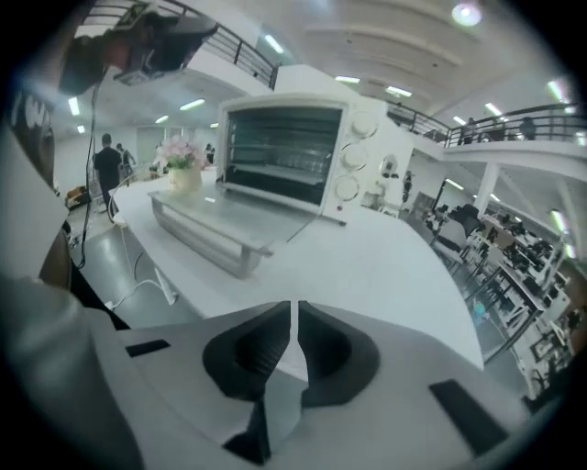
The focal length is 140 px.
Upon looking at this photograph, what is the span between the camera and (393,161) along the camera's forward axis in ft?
9.040

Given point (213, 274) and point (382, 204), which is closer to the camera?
point (213, 274)

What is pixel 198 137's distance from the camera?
396.5cm

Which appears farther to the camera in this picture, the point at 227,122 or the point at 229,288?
the point at 227,122

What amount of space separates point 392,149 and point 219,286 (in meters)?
4.130

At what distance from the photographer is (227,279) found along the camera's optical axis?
15.5cm

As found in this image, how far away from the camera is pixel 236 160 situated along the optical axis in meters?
0.393

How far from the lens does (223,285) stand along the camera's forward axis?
0.146m

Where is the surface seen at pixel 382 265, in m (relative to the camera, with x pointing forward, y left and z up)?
(0.224, -0.161, -0.058)

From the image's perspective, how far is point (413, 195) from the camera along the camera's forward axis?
418.7 centimetres

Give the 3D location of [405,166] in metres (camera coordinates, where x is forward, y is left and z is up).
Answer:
(2.709, -2.797, 1.697)

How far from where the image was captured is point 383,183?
8.969 feet

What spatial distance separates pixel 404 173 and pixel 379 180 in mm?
788

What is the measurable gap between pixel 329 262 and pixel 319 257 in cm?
1.9

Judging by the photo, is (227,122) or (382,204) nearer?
(227,122)

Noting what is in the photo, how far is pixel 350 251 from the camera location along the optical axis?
247 mm

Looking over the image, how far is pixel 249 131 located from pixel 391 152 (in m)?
3.826

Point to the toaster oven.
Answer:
(293, 151)
